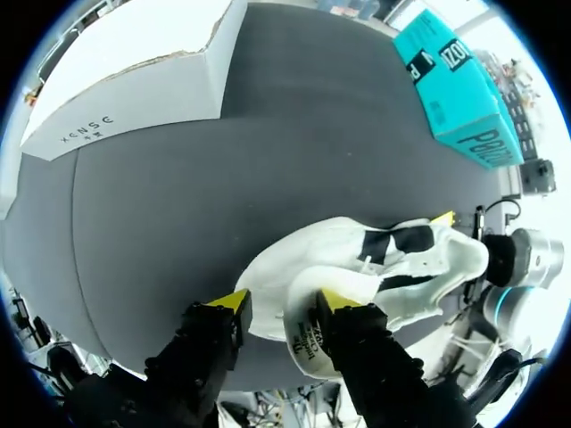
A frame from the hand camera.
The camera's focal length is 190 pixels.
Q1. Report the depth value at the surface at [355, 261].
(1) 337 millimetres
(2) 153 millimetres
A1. 2

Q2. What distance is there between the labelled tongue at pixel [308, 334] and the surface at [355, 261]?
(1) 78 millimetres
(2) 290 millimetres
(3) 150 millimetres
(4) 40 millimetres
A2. 1

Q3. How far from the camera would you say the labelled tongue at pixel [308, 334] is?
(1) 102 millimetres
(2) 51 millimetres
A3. 1

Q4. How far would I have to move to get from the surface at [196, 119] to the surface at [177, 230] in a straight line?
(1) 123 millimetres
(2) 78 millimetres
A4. 1

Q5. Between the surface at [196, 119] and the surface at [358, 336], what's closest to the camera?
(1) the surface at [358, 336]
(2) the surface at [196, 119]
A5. 1

